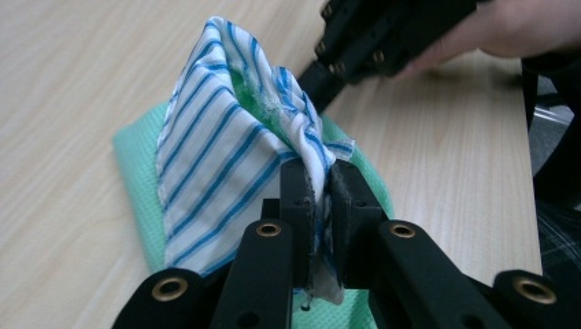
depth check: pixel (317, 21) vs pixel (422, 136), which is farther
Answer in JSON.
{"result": "pixel (317, 21)"}
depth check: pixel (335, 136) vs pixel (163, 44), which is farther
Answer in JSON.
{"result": "pixel (163, 44)"}
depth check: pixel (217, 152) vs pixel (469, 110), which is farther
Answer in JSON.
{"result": "pixel (469, 110)"}
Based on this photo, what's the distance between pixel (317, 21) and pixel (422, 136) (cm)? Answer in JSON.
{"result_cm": 15.2}
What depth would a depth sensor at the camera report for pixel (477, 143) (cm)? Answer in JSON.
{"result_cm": 22.0}
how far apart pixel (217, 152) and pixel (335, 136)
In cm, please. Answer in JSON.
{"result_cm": 10.0}
